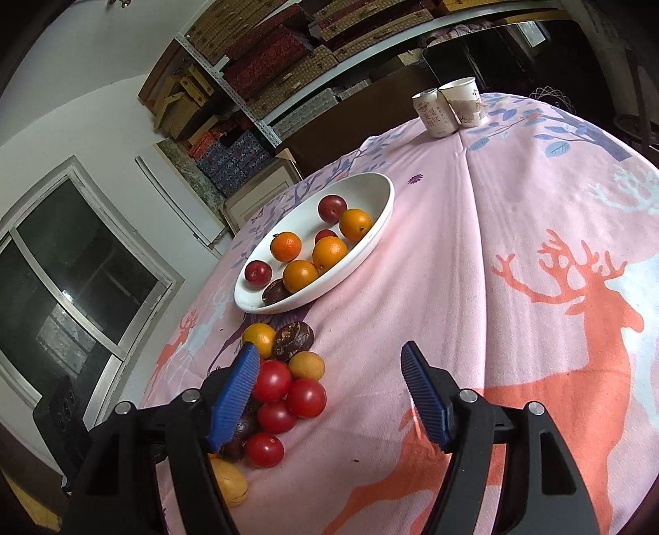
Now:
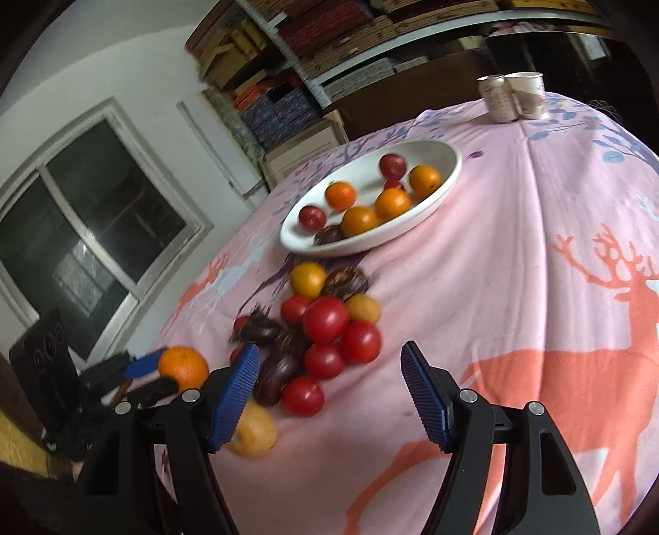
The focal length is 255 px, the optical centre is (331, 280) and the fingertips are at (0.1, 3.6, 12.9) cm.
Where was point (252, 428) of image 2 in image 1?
[225, 479]
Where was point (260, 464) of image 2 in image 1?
[236, 511]
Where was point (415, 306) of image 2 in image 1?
[357, 355]
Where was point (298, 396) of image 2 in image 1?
[260, 449]
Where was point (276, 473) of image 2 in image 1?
[252, 519]
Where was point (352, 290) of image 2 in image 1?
[297, 346]
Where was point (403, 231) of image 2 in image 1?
[344, 277]
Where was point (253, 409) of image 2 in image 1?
[221, 464]
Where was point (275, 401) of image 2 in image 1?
[240, 457]
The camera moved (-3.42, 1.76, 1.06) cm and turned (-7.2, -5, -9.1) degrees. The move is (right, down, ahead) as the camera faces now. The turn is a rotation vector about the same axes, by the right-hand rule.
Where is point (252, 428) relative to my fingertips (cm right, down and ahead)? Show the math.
Same point in image 1: (225, 479)
Lens distortion: too large to triangulate
Depth ≈ 14.5 cm
Right of the camera ≈ -5.3 cm
Down from the camera ≈ 10.0 cm
From the fingertips = (right, down, depth) - fingertips = (-5.3, 10.0, 14.5) - (0.1, 3.6, 12.9) = (-5.4, 6.4, 1.6) cm
Would the fingertips close on that exact spot? no
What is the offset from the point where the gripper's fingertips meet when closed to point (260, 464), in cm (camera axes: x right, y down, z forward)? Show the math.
Same point in image 1: (236, 511)
Lens distortion: too large to triangulate
Depth ≈ 13.9 cm
Right of the camera ≈ -5.0 cm
Down from the camera ≈ 12.9 cm
From the fingertips = (right, down, depth) - fingertips = (-5.0, 12.9, 13.9) - (0.1, 3.6, 12.9) = (-5.1, 9.3, 1.0) cm
Would the fingertips close on that exact spot? no
